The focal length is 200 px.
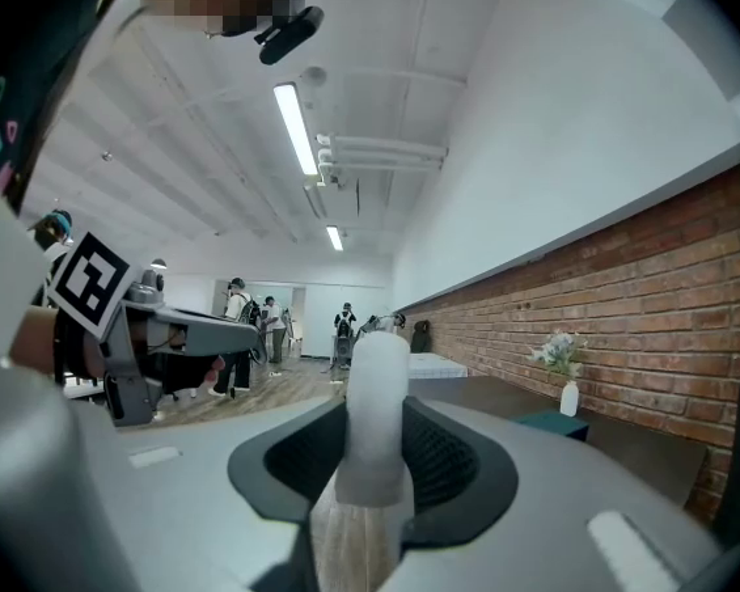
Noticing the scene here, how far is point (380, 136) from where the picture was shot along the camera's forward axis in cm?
178.7

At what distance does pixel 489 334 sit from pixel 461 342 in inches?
15.92

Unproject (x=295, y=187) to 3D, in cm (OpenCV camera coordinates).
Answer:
(-117.0, -169.2, 280.4)

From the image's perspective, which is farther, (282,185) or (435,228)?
(282,185)

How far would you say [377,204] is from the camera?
2.97 m

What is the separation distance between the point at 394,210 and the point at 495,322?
8.112ft

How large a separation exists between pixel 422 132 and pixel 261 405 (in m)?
3.43

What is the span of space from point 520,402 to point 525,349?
0.860ft

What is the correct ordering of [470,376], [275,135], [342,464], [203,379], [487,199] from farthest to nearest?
1. [275,135]
2. [470,376]
3. [487,199]
4. [203,379]
5. [342,464]

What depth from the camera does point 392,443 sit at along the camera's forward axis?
9.3 centimetres

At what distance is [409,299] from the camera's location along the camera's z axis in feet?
9.66

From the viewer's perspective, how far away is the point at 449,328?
5.876 feet

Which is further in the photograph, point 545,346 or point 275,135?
point 275,135

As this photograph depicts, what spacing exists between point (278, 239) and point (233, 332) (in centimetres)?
501.0

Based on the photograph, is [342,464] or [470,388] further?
[470,388]

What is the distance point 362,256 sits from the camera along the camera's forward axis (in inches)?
184.38

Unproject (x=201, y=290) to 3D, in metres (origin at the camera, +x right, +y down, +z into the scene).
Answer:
(-4.242, -0.168, 4.145)

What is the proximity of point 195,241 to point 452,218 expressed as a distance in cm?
600.5

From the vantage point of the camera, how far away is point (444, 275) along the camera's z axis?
1628 millimetres

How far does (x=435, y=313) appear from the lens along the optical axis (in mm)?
2233

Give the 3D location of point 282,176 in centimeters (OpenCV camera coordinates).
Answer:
(-127.7, -174.2, 252.0)

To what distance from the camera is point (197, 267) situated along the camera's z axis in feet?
13.69

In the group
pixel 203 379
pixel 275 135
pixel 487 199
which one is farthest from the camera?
pixel 275 135
